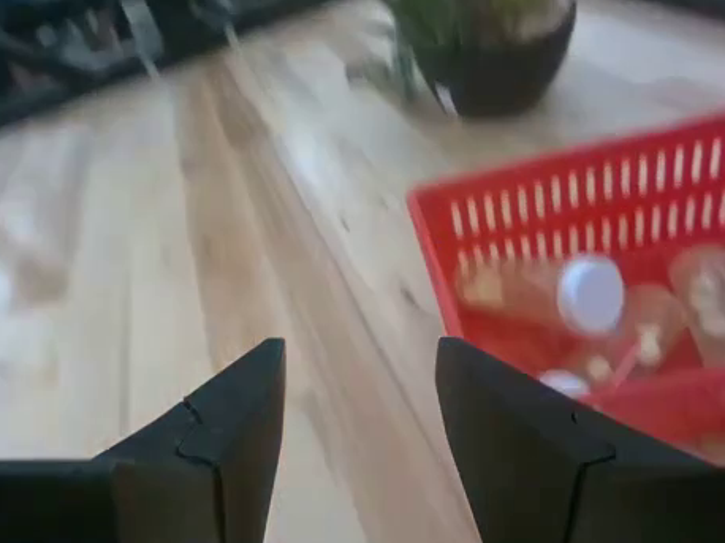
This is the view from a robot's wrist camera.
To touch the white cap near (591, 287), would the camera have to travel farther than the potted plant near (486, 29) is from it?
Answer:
no
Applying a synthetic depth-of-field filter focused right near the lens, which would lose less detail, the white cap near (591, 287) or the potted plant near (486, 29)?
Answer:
the white cap
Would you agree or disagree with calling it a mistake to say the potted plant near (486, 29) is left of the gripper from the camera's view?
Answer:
agree
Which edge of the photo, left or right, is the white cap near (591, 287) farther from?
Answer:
left
